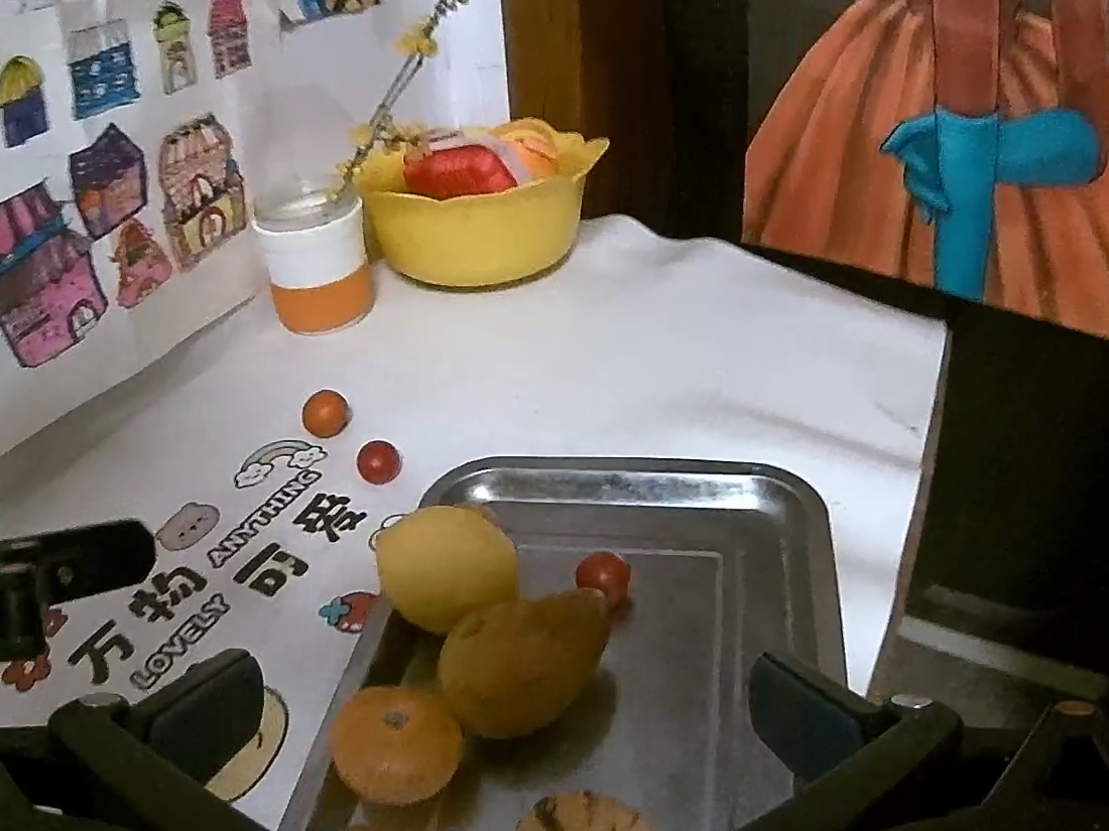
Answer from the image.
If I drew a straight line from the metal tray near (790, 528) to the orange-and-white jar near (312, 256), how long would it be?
37.9 cm
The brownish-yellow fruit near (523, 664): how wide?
6.4 cm
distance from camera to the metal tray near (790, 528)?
35.4 cm
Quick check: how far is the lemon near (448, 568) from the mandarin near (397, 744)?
8.0 cm
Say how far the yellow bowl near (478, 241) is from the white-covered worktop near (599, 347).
12.3 cm
